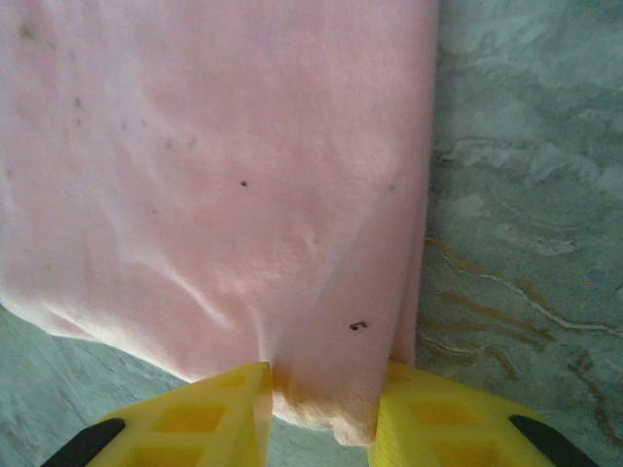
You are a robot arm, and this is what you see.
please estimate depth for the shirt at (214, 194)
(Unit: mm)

102 millimetres.

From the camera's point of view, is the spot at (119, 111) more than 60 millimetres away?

Yes.

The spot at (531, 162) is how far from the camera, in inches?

2.8 inches.

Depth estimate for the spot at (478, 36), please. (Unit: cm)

7.1 centimetres.

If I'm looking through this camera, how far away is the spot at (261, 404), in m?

0.080 metres.

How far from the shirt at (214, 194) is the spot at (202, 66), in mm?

33 millimetres.

